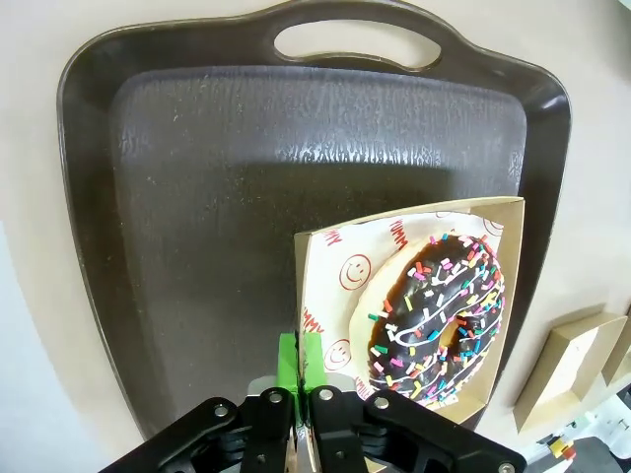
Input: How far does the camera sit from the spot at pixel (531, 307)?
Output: 282 mm
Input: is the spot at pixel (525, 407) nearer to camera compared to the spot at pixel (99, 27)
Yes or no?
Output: no
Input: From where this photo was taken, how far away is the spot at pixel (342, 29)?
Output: 164 mm
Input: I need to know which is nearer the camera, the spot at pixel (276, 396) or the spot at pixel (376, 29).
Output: the spot at pixel (276, 396)
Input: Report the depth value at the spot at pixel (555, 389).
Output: 357 mm
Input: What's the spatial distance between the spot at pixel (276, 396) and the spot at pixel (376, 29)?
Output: 180 mm
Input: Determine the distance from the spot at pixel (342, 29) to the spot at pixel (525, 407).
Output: 414 mm
